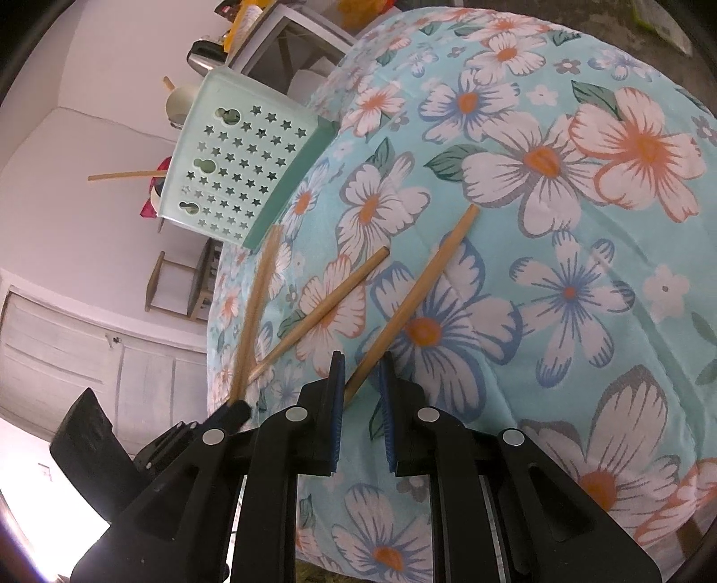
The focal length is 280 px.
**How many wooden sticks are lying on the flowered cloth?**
There are three wooden sticks on the cloth.

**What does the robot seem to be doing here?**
Picking up wooden sticks

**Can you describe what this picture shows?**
A black gripper reaches over a light blue flowered tablecloth with wooden sticks on it and a pale green plastic basket with star-shaped holes near the table's edge.

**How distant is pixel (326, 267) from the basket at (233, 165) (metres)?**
0.163 metres

